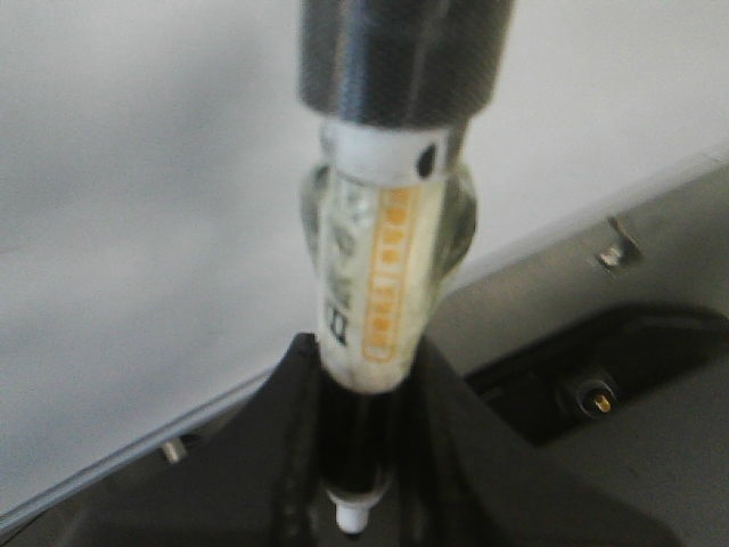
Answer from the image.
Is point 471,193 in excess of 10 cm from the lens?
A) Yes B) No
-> B) No
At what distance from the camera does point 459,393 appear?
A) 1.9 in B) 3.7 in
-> B) 3.7 in
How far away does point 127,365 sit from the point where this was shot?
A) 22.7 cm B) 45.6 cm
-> A) 22.7 cm
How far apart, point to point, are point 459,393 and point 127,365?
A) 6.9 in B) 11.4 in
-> A) 6.9 in
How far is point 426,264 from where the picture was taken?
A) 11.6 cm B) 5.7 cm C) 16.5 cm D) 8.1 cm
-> D) 8.1 cm
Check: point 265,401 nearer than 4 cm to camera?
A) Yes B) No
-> B) No
